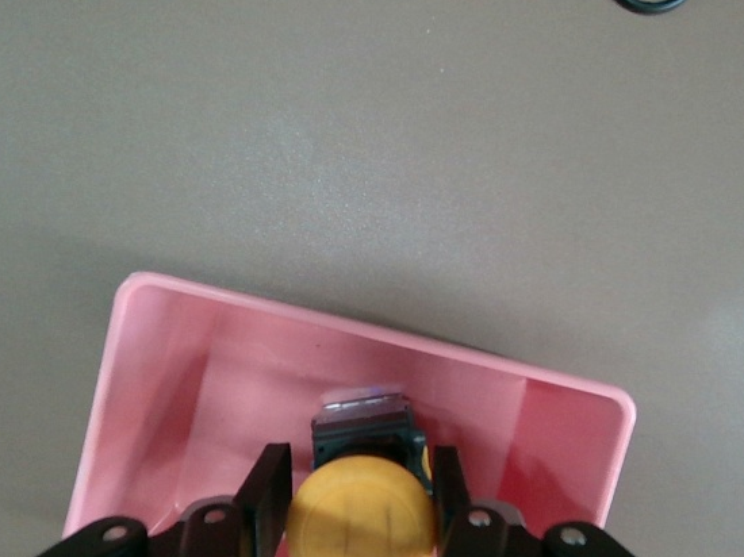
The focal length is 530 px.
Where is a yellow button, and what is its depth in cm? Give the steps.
Position in the image: (361, 517)
Edges: (286, 531), (433, 531)
Size in pixels = 433 - 286 = 147 px
Physical size ≈ 3.7 cm
Depth = focal length * physical size / size in pixels = 530 * 3.7 / 147 = 13.3 cm
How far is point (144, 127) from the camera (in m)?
0.202
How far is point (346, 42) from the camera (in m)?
0.204
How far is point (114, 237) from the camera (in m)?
0.203
